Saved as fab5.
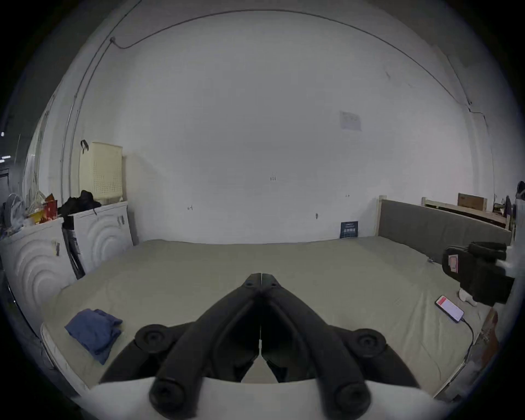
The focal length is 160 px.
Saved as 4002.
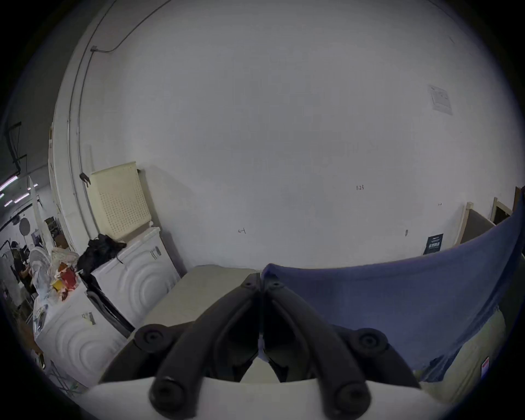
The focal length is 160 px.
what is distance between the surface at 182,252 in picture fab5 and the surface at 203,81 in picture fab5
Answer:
Just about 137.3 centimeters.
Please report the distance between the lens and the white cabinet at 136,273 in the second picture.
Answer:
About 68.1 centimeters from the camera.
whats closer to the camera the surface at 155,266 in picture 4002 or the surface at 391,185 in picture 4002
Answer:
That would be the surface at 391,185 in picture 4002.
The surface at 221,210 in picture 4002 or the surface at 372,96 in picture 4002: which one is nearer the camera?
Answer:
The surface at 372,96 in picture 4002 is closer.
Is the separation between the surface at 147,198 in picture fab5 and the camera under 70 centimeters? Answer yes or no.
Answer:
No.
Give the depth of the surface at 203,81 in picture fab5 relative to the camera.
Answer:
I'd estimate 94.4 centimeters.
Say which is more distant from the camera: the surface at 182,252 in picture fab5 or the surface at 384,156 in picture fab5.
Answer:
The more distant is the surface at 384,156 in picture fab5.
